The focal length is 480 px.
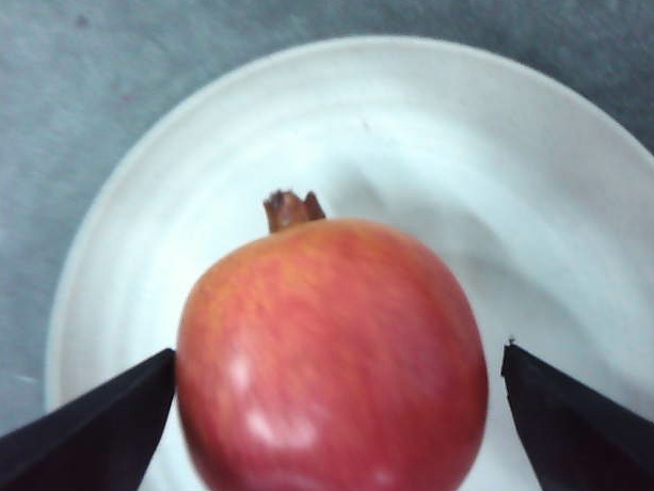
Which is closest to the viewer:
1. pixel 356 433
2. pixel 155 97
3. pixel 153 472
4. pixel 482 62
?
pixel 356 433

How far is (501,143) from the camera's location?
15.4 cm

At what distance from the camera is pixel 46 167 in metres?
0.20

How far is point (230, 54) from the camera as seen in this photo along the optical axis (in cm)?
18.5

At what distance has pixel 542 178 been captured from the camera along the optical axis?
151 mm

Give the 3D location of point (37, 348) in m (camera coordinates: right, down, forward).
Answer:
(-0.113, 0.040, 0.193)

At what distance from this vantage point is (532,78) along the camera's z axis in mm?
140

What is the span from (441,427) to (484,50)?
0.13 meters

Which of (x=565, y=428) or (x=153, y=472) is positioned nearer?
(x=565, y=428)

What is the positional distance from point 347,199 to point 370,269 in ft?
0.25

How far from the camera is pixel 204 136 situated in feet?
0.54

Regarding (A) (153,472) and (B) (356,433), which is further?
(A) (153,472)

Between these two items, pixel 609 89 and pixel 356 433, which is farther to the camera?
pixel 609 89

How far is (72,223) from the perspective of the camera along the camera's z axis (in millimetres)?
195

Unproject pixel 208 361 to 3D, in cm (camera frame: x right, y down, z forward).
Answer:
(-2.2, 2.2, 9.2)

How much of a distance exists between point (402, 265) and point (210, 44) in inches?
5.33

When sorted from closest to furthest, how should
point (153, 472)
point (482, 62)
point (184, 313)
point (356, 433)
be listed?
point (356, 433), point (184, 313), point (482, 62), point (153, 472)

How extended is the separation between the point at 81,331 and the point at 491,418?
0.14 m

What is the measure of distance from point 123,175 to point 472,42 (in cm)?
12.5

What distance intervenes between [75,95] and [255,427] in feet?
0.57

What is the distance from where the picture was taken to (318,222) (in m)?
0.11

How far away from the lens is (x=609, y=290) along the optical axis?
0.469ft

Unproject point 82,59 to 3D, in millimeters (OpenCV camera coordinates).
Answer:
(-99, -76, 201)
